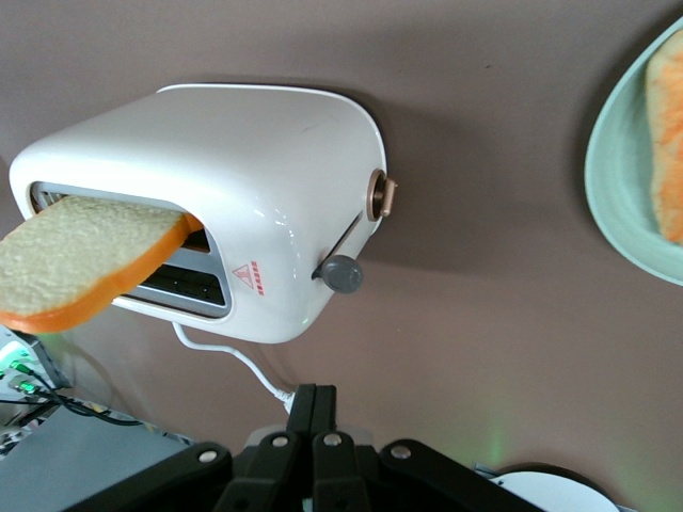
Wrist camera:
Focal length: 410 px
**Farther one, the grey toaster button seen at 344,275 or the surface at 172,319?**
The surface at 172,319 sits farther back.

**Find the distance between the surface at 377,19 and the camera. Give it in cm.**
Roughly 28.2 centimeters from the viewpoint.

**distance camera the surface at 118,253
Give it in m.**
Looks like 0.226 meters.

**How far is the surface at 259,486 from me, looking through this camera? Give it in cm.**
I'd say 8.3 centimeters.

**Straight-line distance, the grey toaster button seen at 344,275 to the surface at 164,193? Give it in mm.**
It's about 106 millimeters.

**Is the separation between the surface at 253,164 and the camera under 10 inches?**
yes

